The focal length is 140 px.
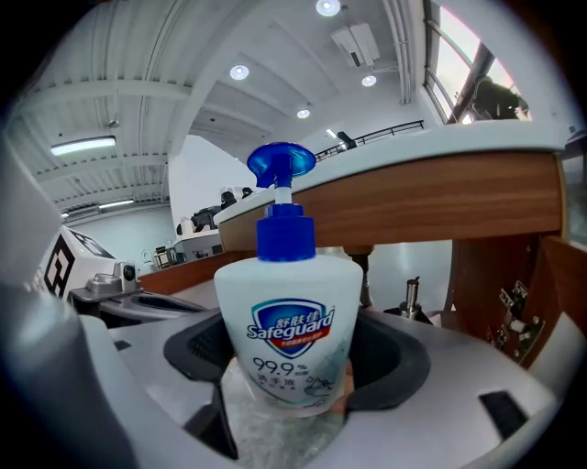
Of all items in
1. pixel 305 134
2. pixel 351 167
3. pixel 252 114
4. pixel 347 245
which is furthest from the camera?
pixel 305 134

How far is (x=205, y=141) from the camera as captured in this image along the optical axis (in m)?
3.23

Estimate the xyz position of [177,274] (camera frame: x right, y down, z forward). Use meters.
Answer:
(-0.232, 0.066, 0.227)

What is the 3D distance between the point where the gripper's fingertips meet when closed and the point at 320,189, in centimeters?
12.5

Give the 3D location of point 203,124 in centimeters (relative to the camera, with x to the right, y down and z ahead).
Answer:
(-401.0, -523.7, 442.5)

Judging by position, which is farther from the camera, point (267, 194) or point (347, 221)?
point (267, 194)

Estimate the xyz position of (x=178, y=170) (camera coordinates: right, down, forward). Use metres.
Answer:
(-2.351, -1.449, 2.180)

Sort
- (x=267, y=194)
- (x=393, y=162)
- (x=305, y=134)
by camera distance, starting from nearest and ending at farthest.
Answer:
(x=393, y=162), (x=267, y=194), (x=305, y=134)

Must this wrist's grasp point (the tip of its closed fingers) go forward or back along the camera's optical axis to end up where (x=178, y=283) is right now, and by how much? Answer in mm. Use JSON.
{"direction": "forward", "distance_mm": 121}

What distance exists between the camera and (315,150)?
7.47 metres

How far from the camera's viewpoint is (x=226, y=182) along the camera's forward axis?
3.73 m

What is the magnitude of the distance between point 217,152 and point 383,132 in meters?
6.31

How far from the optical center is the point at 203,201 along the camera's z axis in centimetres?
308.5

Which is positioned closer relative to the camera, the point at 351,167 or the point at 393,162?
the point at 393,162

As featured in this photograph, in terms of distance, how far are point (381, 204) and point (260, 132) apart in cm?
860.2

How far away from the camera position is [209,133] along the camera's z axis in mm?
5081

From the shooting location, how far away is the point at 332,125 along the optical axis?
555.1 cm

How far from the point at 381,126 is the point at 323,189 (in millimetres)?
7197

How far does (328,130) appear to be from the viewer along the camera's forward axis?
5.87 metres

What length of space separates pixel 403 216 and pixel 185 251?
101.2cm

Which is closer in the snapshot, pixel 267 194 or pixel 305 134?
pixel 267 194

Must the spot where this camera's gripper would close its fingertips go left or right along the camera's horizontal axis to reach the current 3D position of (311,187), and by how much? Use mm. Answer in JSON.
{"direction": "right", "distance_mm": 28}

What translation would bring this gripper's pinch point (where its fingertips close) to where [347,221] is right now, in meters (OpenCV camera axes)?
(0.064, -0.074, 0.033)

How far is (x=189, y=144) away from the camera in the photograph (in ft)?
9.05

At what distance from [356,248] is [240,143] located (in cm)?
885.4

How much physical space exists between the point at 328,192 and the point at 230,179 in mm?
4608

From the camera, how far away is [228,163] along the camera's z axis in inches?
151.33
